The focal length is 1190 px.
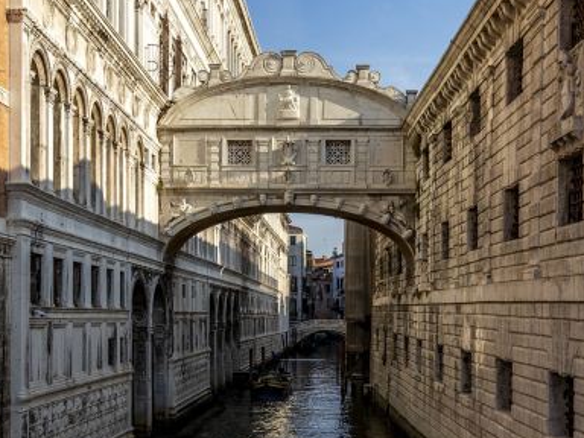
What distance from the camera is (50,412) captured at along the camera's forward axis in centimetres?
2089

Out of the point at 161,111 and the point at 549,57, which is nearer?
the point at 549,57

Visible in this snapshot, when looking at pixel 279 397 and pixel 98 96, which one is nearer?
pixel 98 96

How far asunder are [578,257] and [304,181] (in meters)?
18.8

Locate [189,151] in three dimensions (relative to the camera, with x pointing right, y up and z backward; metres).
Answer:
(-2.89, 1.91, -33.40)

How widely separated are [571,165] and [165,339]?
20.8 metres

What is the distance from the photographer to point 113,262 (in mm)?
27042

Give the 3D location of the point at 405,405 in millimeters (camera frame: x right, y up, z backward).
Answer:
(3257, -5350, -34611)

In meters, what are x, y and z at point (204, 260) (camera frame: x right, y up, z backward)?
(-3.20, -1.52, -43.50)

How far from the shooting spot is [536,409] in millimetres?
16897

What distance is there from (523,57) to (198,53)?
25717 millimetres

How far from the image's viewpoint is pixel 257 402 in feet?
152

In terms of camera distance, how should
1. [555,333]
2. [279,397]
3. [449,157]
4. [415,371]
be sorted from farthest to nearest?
[279,397] > [415,371] > [449,157] > [555,333]

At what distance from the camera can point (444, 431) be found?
25.9 meters

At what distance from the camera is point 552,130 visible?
16239mm

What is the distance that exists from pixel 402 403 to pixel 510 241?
17.1m

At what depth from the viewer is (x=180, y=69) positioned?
38366 millimetres

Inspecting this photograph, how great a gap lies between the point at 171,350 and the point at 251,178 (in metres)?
6.12

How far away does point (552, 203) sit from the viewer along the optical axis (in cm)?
1623

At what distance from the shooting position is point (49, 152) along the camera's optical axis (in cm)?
2098

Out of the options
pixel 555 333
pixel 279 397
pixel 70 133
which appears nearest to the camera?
pixel 555 333

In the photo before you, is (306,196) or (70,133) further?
(306,196)

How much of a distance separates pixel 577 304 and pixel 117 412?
1483 cm
